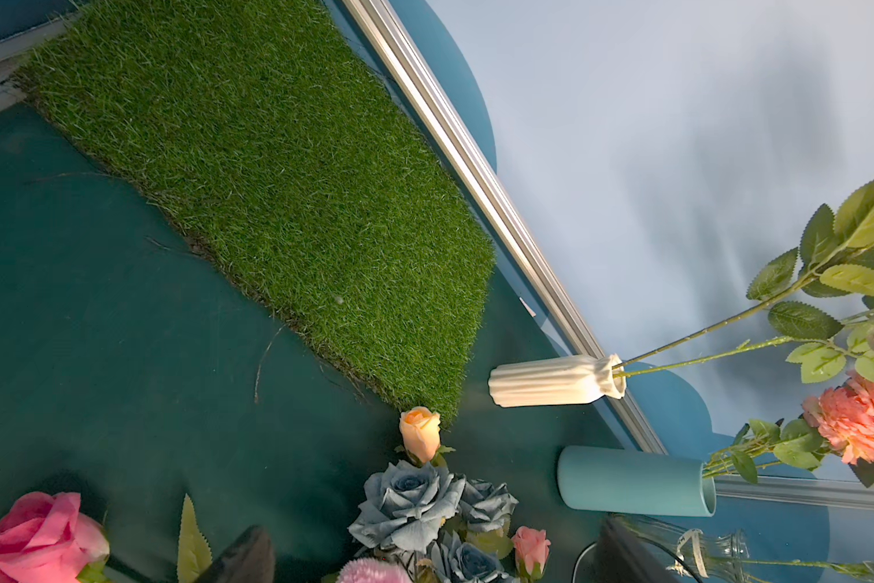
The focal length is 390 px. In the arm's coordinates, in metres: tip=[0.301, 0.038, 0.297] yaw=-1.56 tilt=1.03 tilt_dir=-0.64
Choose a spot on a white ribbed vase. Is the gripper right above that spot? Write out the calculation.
White ribbed vase: at (574, 378)
Where the gripper would land: (162, 461)
Error right in the picture ≈ 0.388 m
Error up in the picture ≈ 0.073 m
Picture right, in the arm's axes = (cos(yaw), sin(yaw)) = (cos(-1.56), sin(-1.56)) = (0.011, -1.000)
Picture up, in the arm's axes = (-sin(yaw), cos(yaw)) = (1.000, 0.011)
Move = error right × picture right + error up × picture up = 0.388 × (0.011, -1.000) + 0.073 × (1.000, 0.011) = (0.077, -0.387) m
Goal = tip + move = (0.301, 0.038) + (0.077, -0.387) = (0.378, -0.349) m
Distance to move = √(0.077² + (-0.387)²) = 0.395 m
Lined up (within 0.02 m)? 0.395 ≥ 0.02, so no
